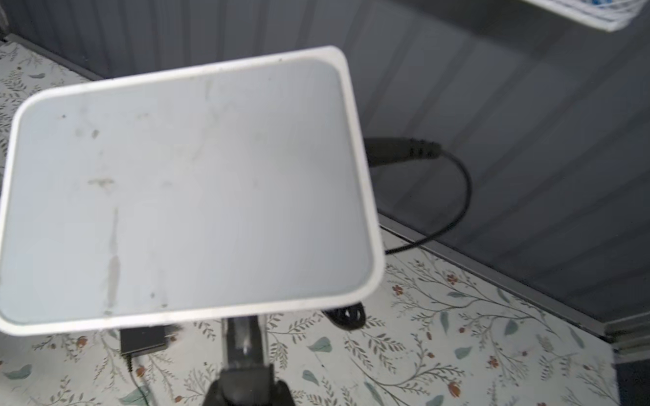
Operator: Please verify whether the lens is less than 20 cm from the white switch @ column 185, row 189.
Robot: yes
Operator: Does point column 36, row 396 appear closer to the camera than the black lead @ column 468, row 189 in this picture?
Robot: yes
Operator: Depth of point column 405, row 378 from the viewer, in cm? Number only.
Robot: 44.2
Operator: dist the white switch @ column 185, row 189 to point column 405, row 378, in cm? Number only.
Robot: 43.4
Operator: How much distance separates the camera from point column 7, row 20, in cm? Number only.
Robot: 53.3
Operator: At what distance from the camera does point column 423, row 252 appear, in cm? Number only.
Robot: 55.7
